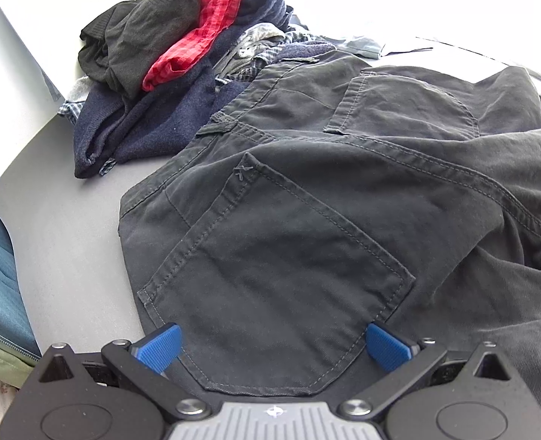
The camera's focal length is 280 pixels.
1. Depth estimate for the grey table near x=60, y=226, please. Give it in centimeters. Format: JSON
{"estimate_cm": 32.0}
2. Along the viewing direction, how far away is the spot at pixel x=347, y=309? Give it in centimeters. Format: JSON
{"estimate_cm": 14.9}
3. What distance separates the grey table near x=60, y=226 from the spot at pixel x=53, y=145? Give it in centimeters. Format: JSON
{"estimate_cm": 25.4}
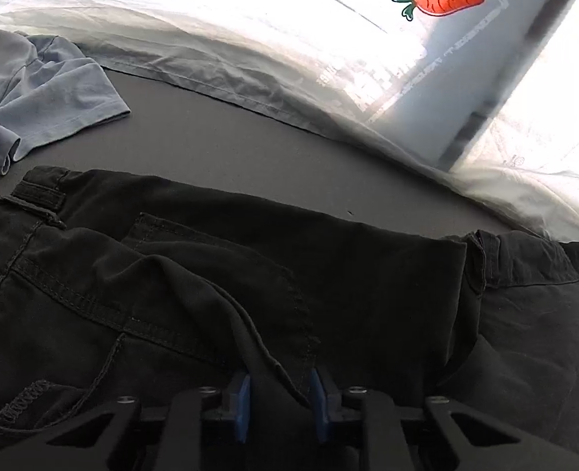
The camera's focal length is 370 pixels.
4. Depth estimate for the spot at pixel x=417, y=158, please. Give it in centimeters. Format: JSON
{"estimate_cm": 35.0}
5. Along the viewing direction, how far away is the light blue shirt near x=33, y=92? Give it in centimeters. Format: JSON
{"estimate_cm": 27.3}
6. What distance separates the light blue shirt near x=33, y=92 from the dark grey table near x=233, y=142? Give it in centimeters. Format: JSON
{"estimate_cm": 20.2}
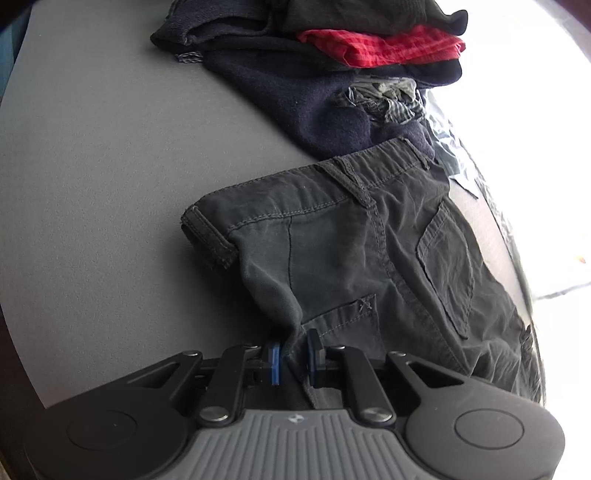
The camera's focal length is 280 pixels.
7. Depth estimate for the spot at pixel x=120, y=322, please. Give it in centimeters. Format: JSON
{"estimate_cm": 14.6}
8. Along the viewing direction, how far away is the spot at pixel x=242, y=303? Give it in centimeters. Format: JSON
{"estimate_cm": 18.6}
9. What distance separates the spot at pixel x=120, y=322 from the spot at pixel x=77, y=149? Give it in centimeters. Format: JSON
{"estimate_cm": 14.5}
